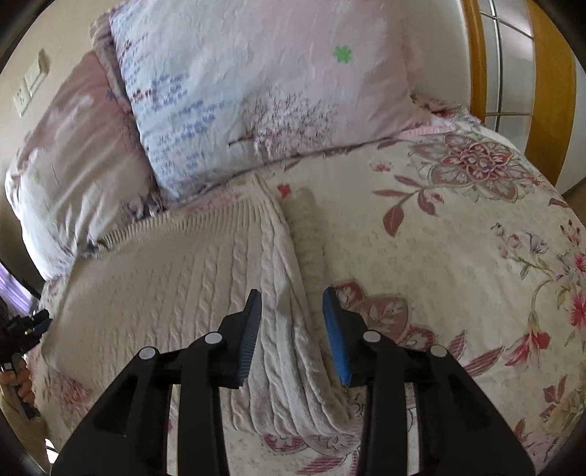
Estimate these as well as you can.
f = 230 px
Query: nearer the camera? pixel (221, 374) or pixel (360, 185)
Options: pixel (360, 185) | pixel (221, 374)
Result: pixel (221, 374)
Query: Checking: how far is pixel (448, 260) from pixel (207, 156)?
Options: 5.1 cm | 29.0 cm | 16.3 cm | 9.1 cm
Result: 29.0 cm
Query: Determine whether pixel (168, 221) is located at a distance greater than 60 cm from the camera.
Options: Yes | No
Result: No
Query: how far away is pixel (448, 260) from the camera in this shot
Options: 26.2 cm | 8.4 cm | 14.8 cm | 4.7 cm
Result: 14.8 cm
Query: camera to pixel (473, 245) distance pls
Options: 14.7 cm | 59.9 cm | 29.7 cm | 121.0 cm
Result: 14.7 cm
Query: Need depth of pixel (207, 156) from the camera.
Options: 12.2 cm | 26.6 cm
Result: 26.6 cm
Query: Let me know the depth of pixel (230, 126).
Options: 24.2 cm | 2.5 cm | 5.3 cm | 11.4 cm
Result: 24.2 cm
